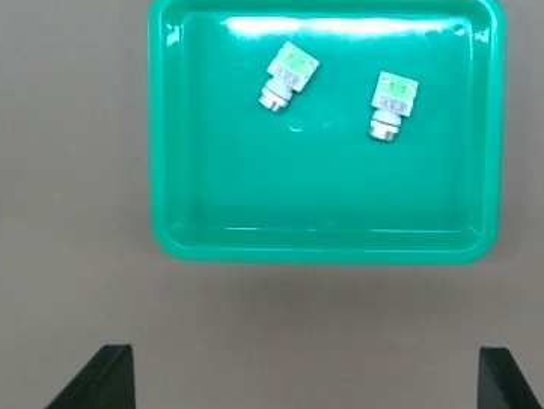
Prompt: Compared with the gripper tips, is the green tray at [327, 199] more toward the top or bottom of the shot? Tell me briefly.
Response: The green tray at [327, 199] is closer to the top edge than the gripper tips.

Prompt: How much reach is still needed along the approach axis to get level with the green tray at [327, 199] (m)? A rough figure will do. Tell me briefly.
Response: Something like 0.42 m.

